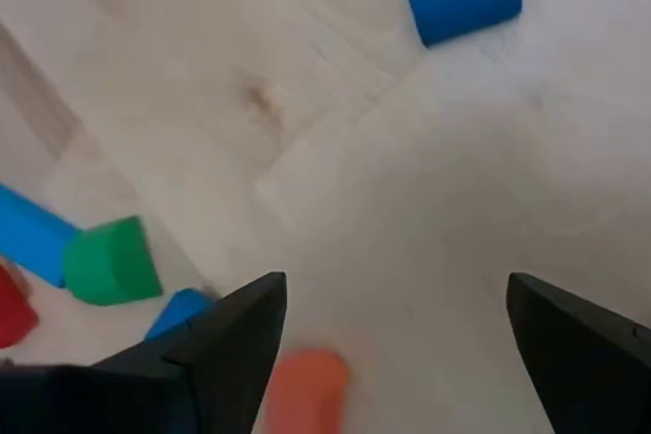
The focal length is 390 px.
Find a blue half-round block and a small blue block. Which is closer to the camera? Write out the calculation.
Blue half-round block: at (187, 303), depth ≈ 15.5 cm
Small blue block: at (24, 233), depth ≈ 17.5 cm
Depths: 15.5 < 17.5
Closer to the camera: blue half-round block
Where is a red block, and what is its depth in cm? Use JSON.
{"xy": [5, 318], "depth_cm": 19.5}
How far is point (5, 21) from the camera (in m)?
0.173
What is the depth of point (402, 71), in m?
0.126
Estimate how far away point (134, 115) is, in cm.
16.1
